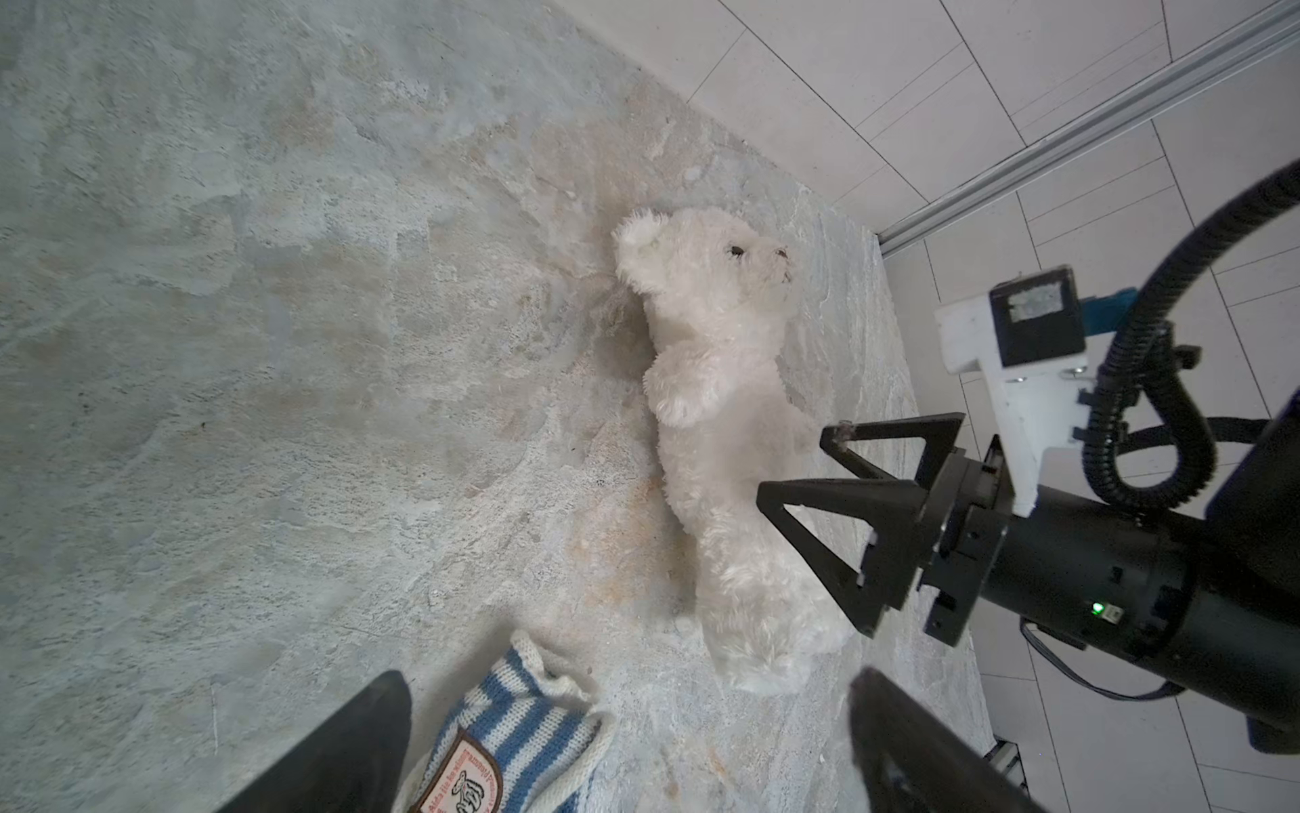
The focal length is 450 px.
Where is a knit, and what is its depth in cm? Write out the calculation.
Location: (548, 743)
Opposite edges: (450, 711), (594, 768)
Size in pixels = √((594 − 450)² + (768 − 711)²) = 155 px
Actual size ≈ 7.1 cm
Distance = focal length × actual size ÷ size in pixels = 450 × 7.1 ÷ 155 = 20.6 cm
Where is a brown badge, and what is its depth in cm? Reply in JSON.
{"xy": [467, 780], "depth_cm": 20.1}
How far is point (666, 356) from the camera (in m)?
0.31
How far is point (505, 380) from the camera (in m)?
0.28
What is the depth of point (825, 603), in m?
0.28
